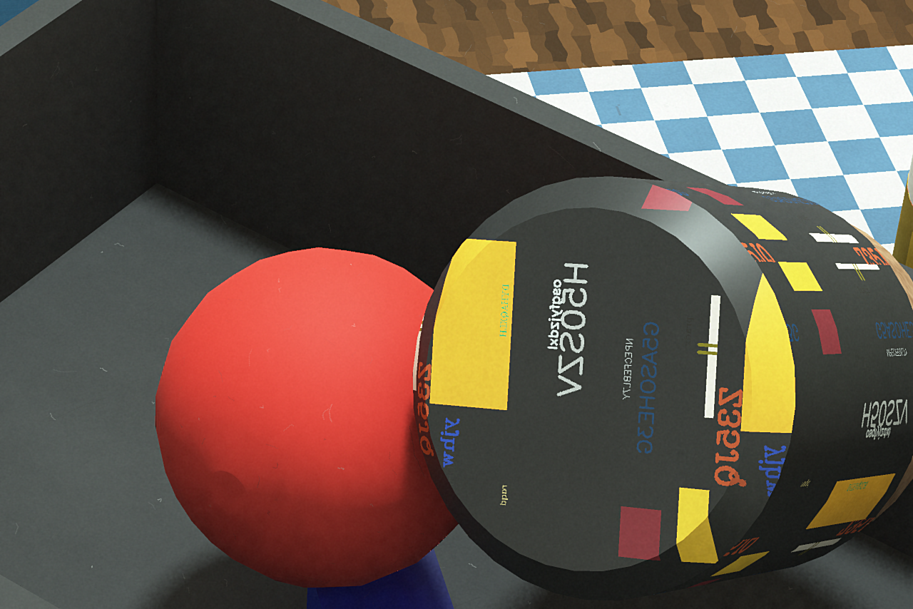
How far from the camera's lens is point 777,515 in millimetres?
586

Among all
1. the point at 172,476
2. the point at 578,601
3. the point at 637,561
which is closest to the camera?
the point at 637,561

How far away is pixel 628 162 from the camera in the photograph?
0.706 m

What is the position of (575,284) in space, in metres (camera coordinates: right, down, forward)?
(0.022, -0.004, 0.588)

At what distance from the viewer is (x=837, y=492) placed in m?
0.608

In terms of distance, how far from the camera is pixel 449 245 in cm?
75.4

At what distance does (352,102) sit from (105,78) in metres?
0.063

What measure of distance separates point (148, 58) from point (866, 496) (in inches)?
9.48

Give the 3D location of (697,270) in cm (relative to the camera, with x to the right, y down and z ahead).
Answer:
(4.4, -0.6, 57.7)

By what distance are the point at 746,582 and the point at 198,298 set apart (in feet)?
0.516

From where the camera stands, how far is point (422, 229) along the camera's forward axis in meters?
0.757

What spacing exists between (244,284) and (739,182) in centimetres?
22.6

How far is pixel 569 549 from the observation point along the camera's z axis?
1.932ft

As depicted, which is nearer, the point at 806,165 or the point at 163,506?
the point at 163,506

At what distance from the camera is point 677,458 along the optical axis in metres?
0.578

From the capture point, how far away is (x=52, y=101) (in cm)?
74.8

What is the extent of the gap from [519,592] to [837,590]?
0.072 metres

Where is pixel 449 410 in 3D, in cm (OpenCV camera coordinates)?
(-0.1, 2.0, 60.1)

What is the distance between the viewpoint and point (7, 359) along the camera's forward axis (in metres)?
0.750

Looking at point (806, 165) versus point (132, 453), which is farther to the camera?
point (806, 165)

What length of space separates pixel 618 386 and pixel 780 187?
252 mm

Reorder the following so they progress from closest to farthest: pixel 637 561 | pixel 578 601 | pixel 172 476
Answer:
pixel 637 561 < pixel 172 476 < pixel 578 601
